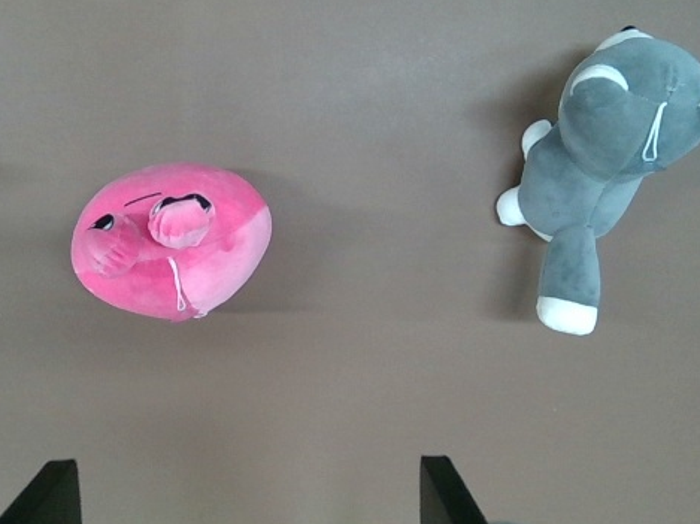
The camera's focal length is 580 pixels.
Please give the horizontal and the vertical move that line up the jaws with the pink toy at <170, 238>.
=> Left: 76 millimetres; up: 41 millimetres.
How far is the pink toy at <170, 238> in front of your fingers, counting only the direction they point?
=> 285 millimetres.
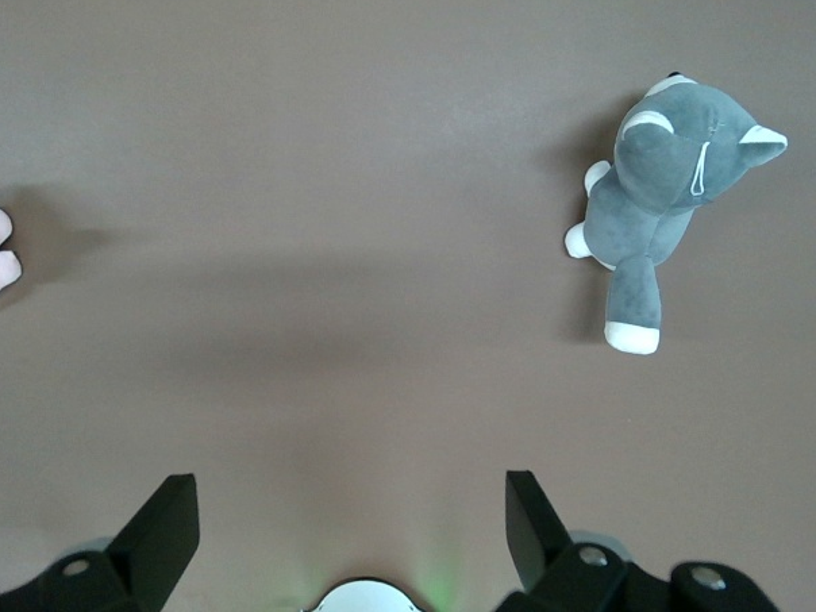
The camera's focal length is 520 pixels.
Please give the horizontal and the vertical move that line up the jaws with the toy at <688, 142>.
=> Right: 273 millimetres; up: 153 millimetres.
How far is the toy at <688, 142> in front of your fingers, counting only the direction they point?
=> 299 millimetres.
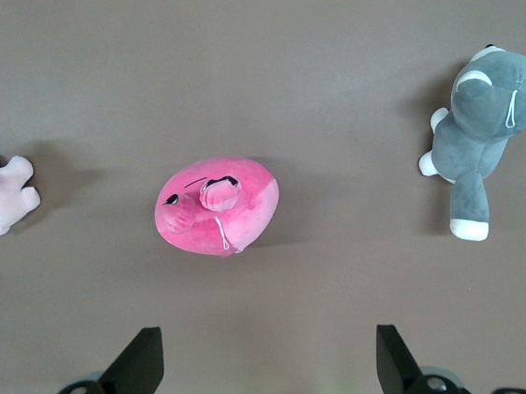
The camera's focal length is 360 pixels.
Please give the horizontal and the vertical move that line up the jaws with the pink toy at <217, 204>.
=> Left: 79 millimetres; up: 20 millimetres.
How far is the pink toy at <217, 204> in front of your fingers, counting only the direction they point?
=> 285 millimetres.
